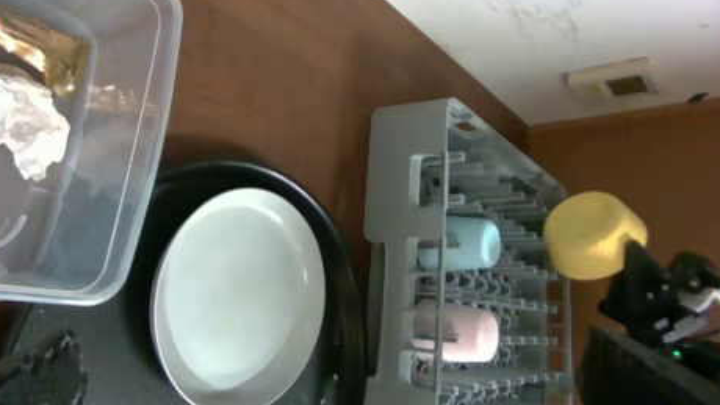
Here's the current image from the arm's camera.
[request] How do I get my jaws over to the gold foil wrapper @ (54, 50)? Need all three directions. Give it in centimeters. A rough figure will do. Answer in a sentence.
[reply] The fingertips will meet the gold foil wrapper @ (54, 50) after a gripper-frame move of 17cm left, 0cm up and 25cm forward.
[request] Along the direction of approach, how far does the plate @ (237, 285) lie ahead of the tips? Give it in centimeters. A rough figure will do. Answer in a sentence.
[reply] Projected onto the approach axis, the distance from the fingertips to the plate @ (237, 285) comes to 29cm.
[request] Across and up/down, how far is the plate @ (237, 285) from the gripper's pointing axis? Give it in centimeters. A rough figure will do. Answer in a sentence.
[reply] The sideways and vertical offset from the gripper's axis to the plate @ (237, 285) is 9cm left and 21cm down.
